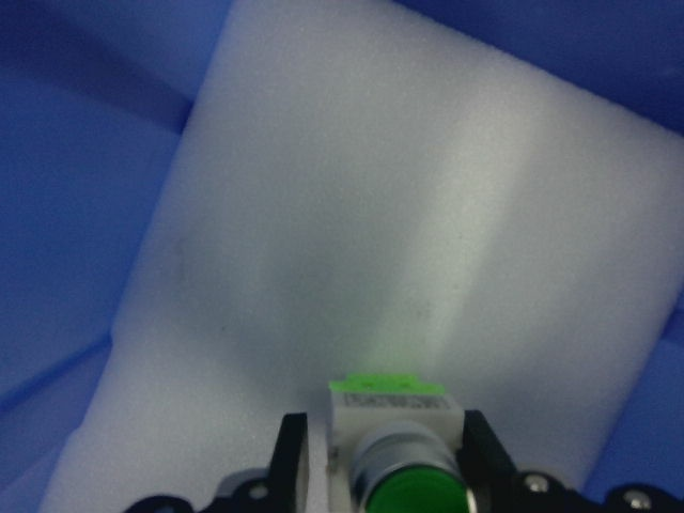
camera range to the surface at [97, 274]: 14.7 centimetres
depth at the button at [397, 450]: 12.8 centimetres
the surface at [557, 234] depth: 18.2 centimetres
